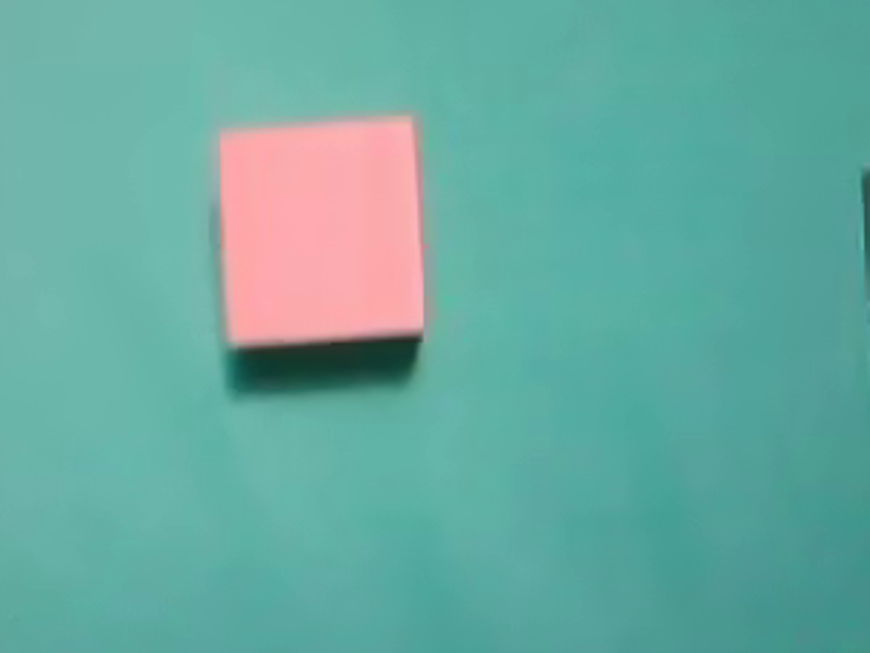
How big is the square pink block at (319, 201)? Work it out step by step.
Actual size ≈ 3.2 cm
Opposite edges: (315, 126), (329, 340)
Apparent size = √((329 - 315)² + (340 - 126)²) = 214 px
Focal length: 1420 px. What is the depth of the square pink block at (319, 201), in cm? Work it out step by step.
Depth = focal length × actual size / apparent size = 1420 × 3.2 / 214 = 21.2 cm
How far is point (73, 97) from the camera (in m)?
0.240
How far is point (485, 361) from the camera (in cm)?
23.8
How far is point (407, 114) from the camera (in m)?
0.238
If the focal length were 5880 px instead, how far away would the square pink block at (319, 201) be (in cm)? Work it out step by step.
Depth = focal length × actual size / apparent size = 5880 × 3.2 / 214 = 87.9 cm
